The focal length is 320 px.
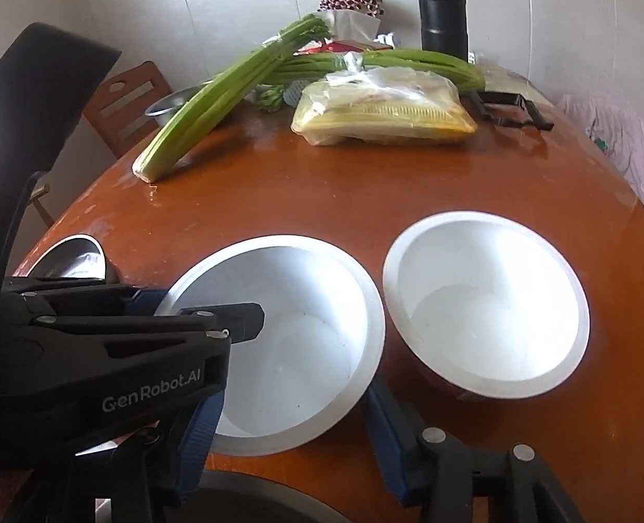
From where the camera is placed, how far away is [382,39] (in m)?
0.63

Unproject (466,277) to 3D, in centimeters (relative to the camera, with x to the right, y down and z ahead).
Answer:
(9.2, 0.8, 18.6)

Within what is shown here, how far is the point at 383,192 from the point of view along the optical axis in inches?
11.24

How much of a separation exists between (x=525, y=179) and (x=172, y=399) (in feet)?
1.19

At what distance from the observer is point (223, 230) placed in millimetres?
273

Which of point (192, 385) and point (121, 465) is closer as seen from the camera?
point (121, 465)

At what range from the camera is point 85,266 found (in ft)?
0.70

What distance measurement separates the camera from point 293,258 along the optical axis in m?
0.16

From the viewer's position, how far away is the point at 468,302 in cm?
18.2

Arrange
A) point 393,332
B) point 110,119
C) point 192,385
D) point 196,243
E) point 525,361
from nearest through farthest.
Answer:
1. point 192,385
2. point 525,361
3. point 393,332
4. point 196,243
5. point 110,119

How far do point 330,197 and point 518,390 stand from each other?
0.23 metres

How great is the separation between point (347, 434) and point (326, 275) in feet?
0.27

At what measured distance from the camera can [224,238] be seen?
264 mm

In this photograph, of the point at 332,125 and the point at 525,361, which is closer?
the point at 525,361

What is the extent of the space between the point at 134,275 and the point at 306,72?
1.310ft

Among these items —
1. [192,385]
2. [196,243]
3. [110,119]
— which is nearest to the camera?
[192,385]

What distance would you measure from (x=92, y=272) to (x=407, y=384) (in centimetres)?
24.3

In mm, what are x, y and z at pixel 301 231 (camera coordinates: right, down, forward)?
(-17, -24, 258)

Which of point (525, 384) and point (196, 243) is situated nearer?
point (525, 384)

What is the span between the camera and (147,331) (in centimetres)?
8.6

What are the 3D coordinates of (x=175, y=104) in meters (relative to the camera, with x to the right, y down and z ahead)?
(-0.261, -0.299, 0.495)

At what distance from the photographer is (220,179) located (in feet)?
1.12

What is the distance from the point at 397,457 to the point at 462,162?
0.32 metres
